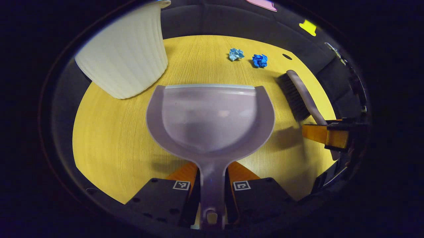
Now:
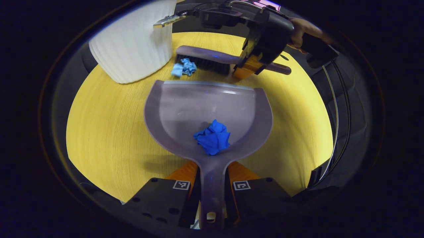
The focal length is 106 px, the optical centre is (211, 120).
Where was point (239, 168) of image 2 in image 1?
on the gripper
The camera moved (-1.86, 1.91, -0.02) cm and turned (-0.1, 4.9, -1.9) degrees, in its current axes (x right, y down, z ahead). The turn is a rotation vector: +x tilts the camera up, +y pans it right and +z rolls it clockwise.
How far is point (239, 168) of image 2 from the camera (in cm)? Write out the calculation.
In image 1: it moves with the camera, so can't triangulate
Estimated depth ≈ 9.8 cm
